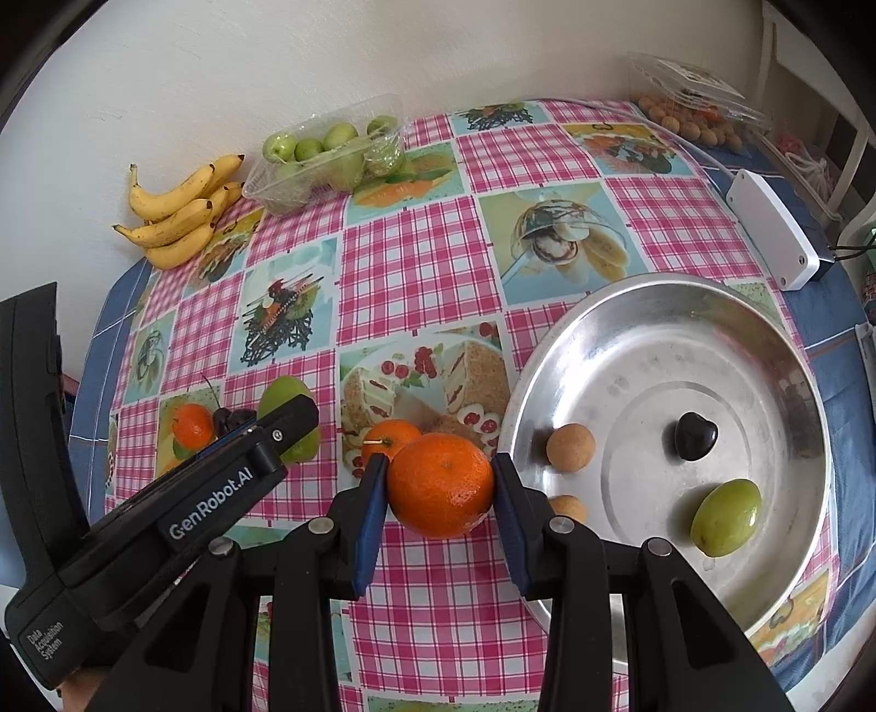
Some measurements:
If this photo were rotated 90 degrees clockwise, would the orange at (441, 484) be below or above the dark fruit at (696, 435)?
A) below
B) above
Answer: B
If the image's left-right axis were reversed, which side of the orange at (441, 484) would the dark fruit at (696, 435) be on: right or left?
A) left
B) right
Answer: A
